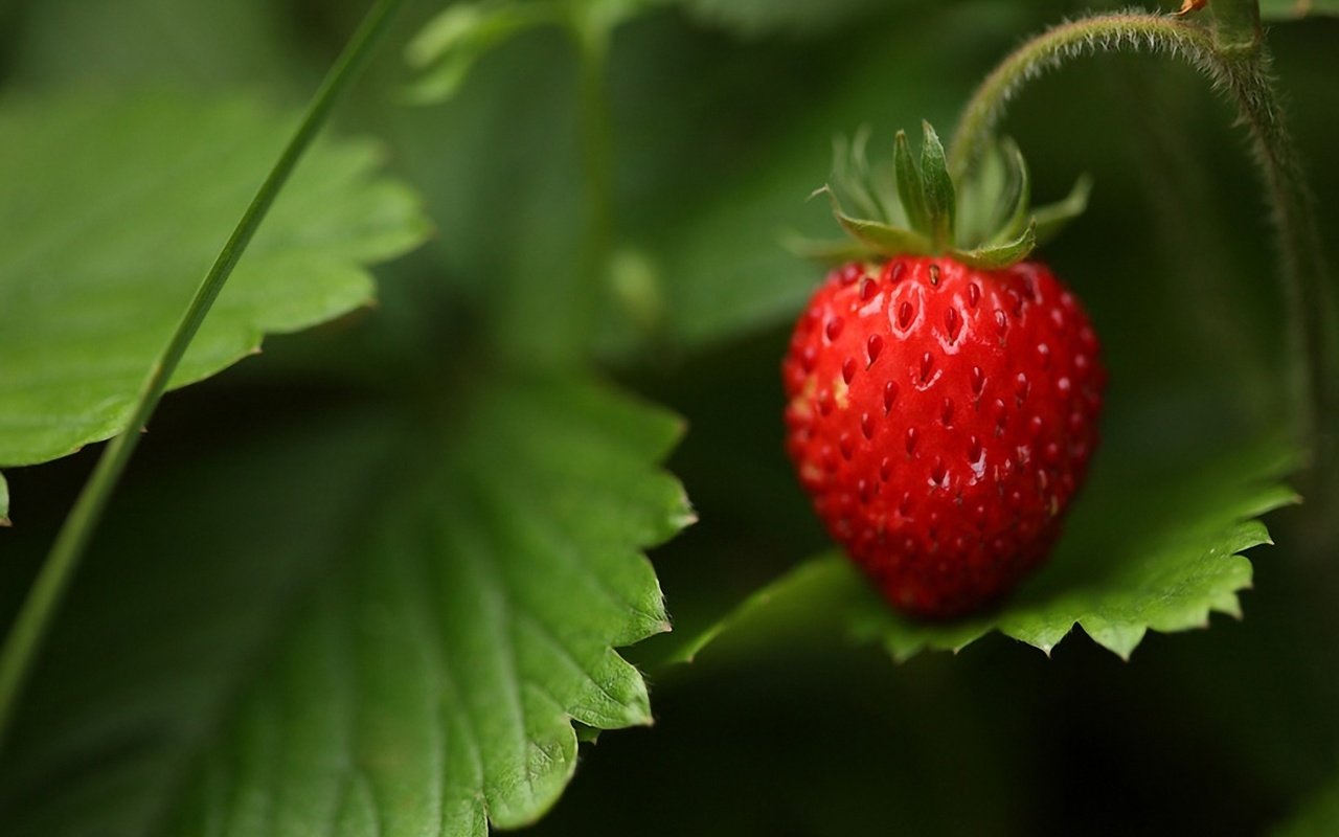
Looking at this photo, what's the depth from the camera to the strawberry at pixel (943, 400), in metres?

Its depth is about 0.078 m.

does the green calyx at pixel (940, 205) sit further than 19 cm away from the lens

No

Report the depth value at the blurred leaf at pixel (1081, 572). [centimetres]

8.4 cm from the camera.

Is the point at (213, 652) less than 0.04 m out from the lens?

No

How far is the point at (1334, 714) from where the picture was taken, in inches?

The camera is 3.9 in from the point at (1334, 714).

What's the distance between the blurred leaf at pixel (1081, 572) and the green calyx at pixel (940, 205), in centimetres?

They're about 1.7 cm apart.

